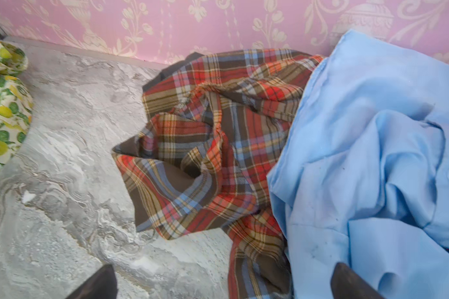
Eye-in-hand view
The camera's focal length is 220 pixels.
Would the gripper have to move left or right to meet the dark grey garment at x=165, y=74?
left
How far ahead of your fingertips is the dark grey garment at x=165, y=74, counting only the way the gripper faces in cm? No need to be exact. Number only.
28
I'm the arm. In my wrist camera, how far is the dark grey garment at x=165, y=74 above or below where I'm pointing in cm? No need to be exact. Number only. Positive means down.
-4
